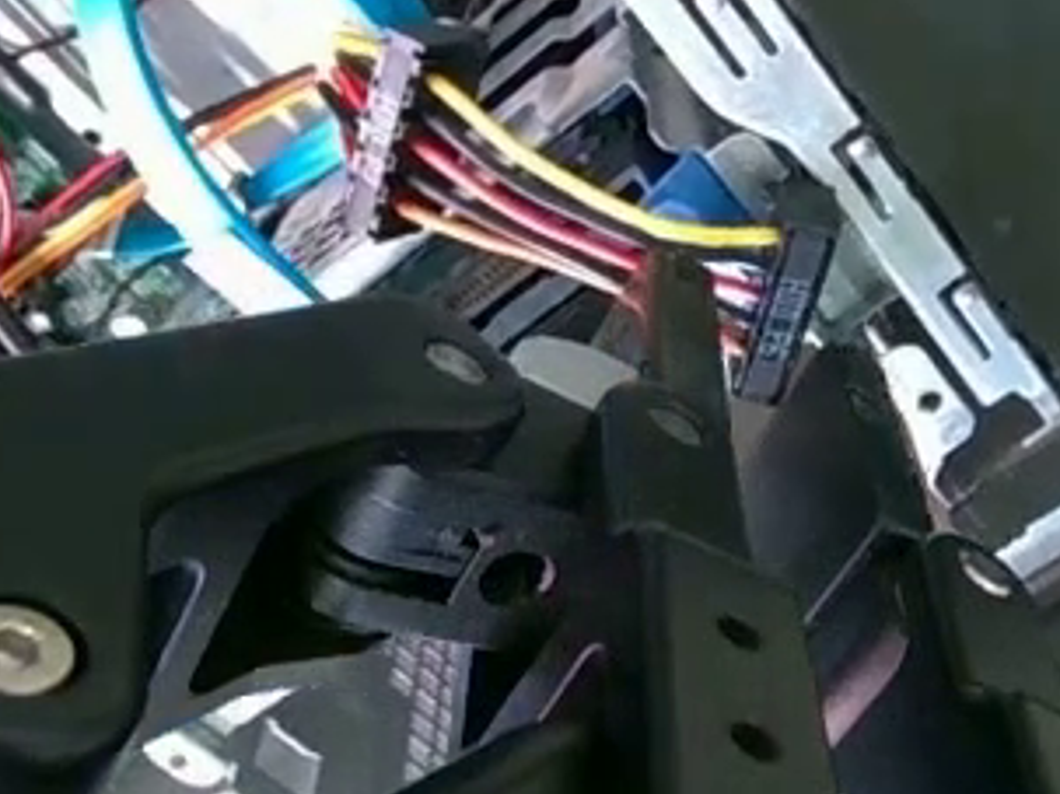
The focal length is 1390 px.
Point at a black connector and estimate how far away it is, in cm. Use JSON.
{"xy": [806, 211], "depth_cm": 14.8}
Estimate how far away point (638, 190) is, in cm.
16.9
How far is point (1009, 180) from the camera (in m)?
0.148
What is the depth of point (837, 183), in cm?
15.2
